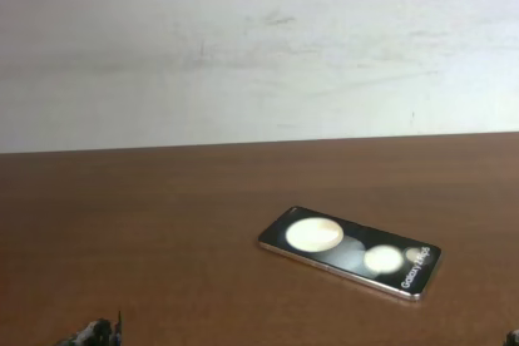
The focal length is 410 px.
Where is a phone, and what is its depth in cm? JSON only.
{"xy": [387, 261], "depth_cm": 36.4}
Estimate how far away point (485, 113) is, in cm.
60.0
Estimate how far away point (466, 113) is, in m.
0.600
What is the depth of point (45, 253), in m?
0.413
